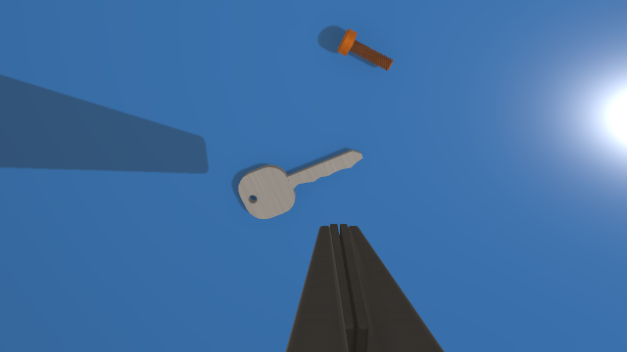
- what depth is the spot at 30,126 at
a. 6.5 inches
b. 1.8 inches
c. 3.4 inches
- a. 6.5 inches
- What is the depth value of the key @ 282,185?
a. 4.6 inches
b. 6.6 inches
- b. 6.6 inches
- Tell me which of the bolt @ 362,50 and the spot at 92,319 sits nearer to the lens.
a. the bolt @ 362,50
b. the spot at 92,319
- a. the bolt @ 362,50
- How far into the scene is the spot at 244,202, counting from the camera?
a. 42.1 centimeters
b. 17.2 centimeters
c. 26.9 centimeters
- b. 17.2 centimeters
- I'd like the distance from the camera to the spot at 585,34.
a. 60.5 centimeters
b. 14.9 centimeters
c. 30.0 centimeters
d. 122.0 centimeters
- b. 14.9 centimeters
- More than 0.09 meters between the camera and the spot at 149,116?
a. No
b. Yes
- b. Yes
